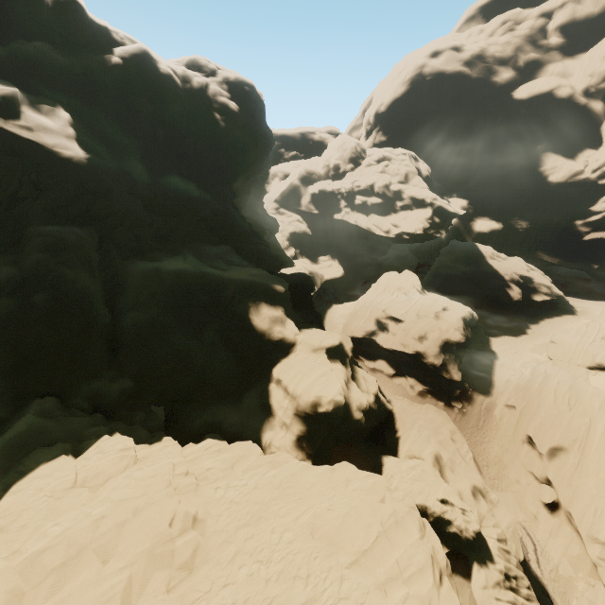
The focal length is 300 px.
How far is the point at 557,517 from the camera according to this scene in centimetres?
2392

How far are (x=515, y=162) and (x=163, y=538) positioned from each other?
99801 millimetres

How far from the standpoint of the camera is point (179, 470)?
15.1 m

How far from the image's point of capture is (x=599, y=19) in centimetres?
7525

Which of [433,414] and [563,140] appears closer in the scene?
[433,414]

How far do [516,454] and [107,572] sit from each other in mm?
32699

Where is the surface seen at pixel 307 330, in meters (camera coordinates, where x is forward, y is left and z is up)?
(27.44, -0.47, -2.53)

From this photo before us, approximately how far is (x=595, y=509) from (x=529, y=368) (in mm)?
18236

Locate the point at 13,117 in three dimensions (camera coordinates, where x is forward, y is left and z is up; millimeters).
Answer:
(19984, 19079, 12209)

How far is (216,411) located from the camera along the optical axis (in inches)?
900

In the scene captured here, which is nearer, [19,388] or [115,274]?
[19,388]

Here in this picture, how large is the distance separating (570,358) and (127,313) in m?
45.2

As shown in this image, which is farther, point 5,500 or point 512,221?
point 512,221

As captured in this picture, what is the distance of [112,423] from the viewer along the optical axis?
17.8 metres

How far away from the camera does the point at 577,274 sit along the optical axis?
75.1m

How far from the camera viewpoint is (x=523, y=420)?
2883 cm

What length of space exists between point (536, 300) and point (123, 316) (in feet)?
195

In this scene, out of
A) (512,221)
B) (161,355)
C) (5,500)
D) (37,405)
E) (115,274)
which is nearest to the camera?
(5,500)

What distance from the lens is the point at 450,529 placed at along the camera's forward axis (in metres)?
18.1

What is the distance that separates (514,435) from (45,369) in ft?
130

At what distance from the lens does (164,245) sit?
99.7 ft

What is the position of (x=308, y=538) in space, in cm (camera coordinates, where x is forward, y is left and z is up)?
(1348, -27, -1051)

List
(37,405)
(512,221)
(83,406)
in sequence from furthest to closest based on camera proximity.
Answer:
(512,221), (83,406), (37,405)
